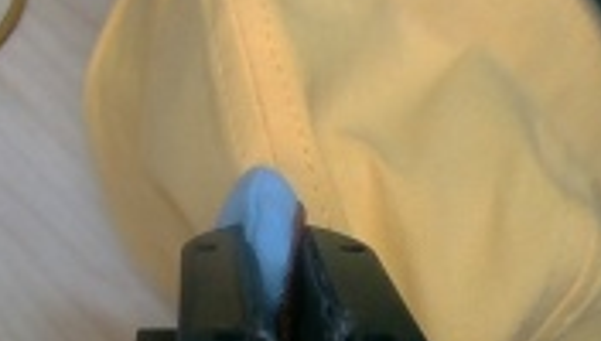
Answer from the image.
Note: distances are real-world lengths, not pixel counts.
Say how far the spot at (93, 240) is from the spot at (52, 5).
0.13 meters

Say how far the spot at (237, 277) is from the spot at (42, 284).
0.21 meters

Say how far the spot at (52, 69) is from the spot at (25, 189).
0.07 meters

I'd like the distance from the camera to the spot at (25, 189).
0.30 meters

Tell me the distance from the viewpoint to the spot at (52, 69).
0.34 meters

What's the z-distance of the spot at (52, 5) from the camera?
0.36 meters

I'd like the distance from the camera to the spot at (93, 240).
0.30 meters

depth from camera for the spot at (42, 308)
0.27 meters

